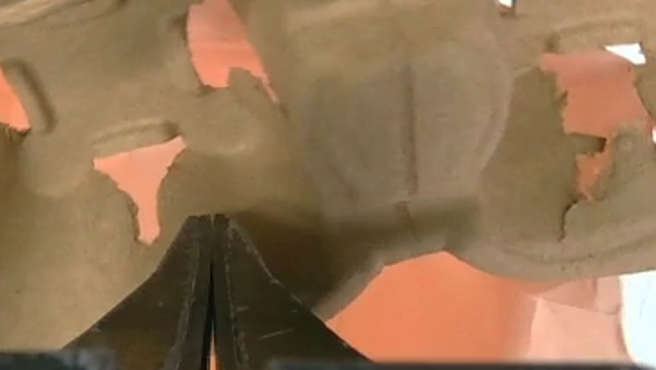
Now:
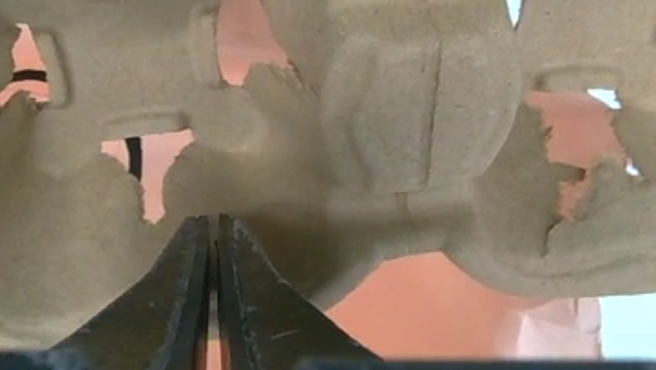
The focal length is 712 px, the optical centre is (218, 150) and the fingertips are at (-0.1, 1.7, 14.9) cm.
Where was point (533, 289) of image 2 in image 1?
[551, 274]
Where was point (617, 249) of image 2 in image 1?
[641, 227]
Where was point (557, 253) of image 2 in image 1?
[575, 235]
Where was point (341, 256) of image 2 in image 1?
[339, 266]
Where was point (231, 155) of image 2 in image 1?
[225, 157]
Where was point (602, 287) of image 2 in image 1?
[629, 265]
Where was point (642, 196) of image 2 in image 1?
out of view
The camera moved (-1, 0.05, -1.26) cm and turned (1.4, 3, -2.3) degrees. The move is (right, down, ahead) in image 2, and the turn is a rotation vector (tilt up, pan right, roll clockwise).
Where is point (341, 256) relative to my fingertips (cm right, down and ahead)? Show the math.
Same point in image 1: (339, 266)
Lens distortion: small
Corrected for the turn = (339, 266) rotated by (-1.4, -3, 2.3) degrees = (296, 287)
Parallax in x = 296 − 341 = -45 px
Pixels from centre = 296 − 218 = 78 px
Depth = (focal length × move right − pixels from centre × move ahead) ÷ parallax = (712 × (-1) − 78 × (-1.26)) ÷ (-45) = (-712 − (-98.28)) ÷ (-45) = -613.72 ÷ (-45) = 13.6 cm
Right of the camera = (x − centre x) × depth ÷ focal length = (341 − 218) × 13.6 ÷ 712 = 2.3 cm
Down from the camera = (y − centre y) × depth ÷ focal length = (256 − 150) × 13.6 ÷ 712 = 2.0 cm
Offset = (right, down, depth) − fingertips = (2.3, 2.0, 13.6) − (-0.1, 1.7, 14.9) = (2.4, 0.3, -1.3) cm
Between the fingers? maybe
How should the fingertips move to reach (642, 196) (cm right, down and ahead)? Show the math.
Same point in image 1: out of view, so can't triangulate
Depth by eye ≈ 13.5 cm
Right of the camera = (x − centre x) × depth ÷ focal length = (642 − 218) × 13.5 ÷ 712 = 8.0 cm
Down from the camera = (y − centre y) × depth ÷ focal length = (196 − 150) × 13.5 ÷ 712 = 0.9 cm
Offset = (right, down, depth) − fingertips = (8.0, 0.9, 13.5) − (-0.1, 1.7, 14.9) = (8.1, -0.8, -1.4) cm
Between the fingers? no
